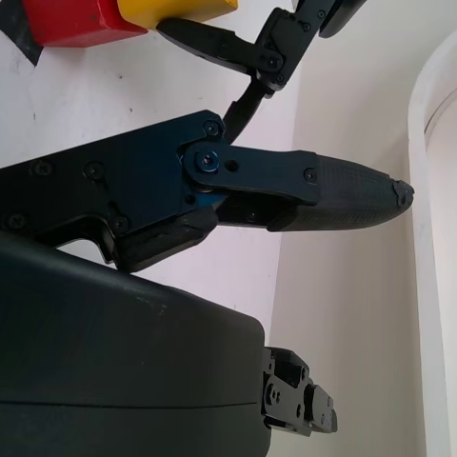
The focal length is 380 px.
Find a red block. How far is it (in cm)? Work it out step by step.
Location: (59, 23)
Endpoints: (29, 23), (129, 23)
Apparent size = 129 − 29 = 100 px
Actual size ≈ 5.5 cm
Depth = focal length × actual size / apparent size = 380 × 5.5 / 100 = 20.9 cm
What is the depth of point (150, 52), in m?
0.319
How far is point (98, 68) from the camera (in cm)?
25.9
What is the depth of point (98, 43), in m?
0.230
